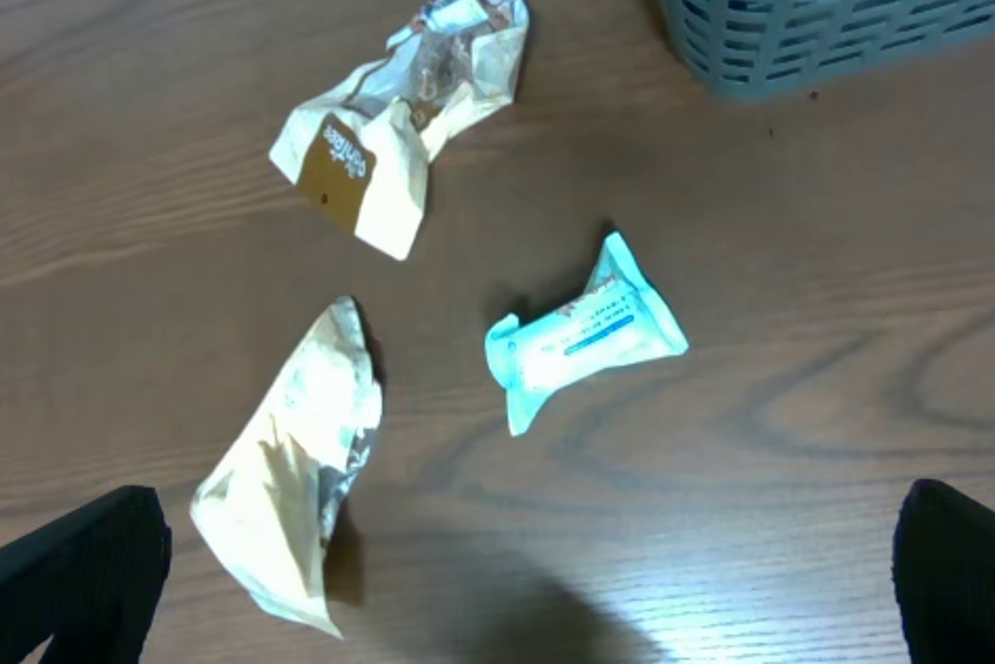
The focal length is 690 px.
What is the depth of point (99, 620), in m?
0.08
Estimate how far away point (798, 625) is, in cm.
39.8
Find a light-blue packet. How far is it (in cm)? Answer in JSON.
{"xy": [616, 328], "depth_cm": 41.5}
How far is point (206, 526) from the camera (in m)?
0.45
